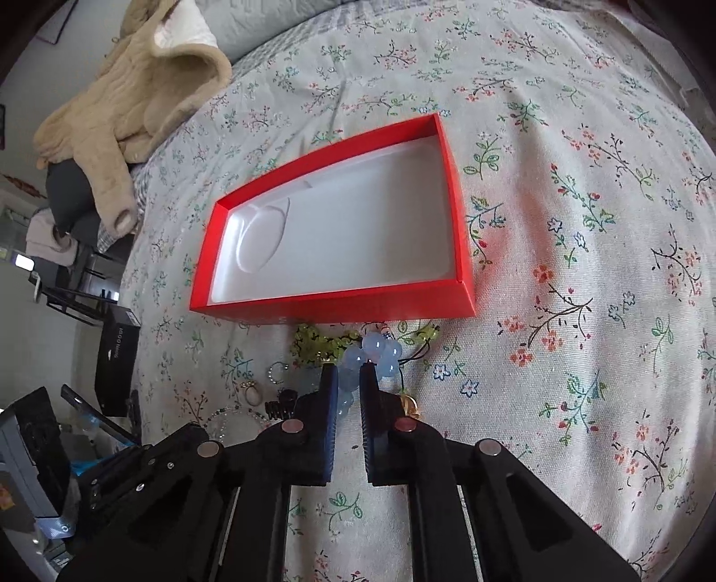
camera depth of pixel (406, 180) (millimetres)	129
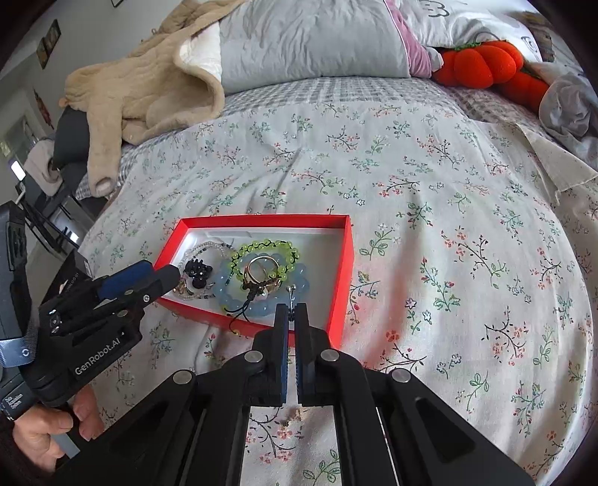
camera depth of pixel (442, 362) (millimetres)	137
